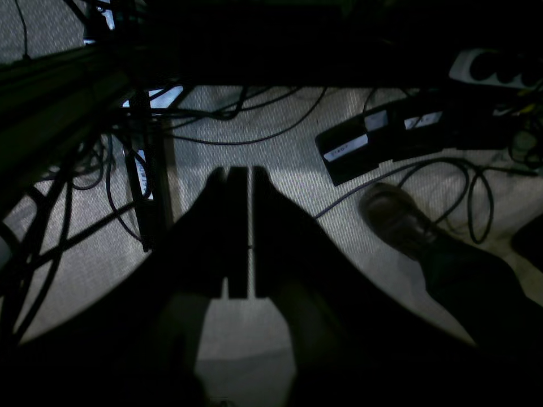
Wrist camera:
depth of the shoe @ (394, 217): 47.2 cm
the point at (493, 246) farther than the point at (440, 163) by: 8.5 cm
the point at (415, 226) depth: 47.2 cm
estimated depth of the point at (380, 211): 47.5 cm
the point at (395, 210) depth: 47.1 cm
distance from the point at (497, 187) to the shoe @ (394, 217): 20.4 cm
the point at (497, 187) distance from viewpoint: 52.3 cm
sensor-to-point at (391, 233) distance: 48.0 cm
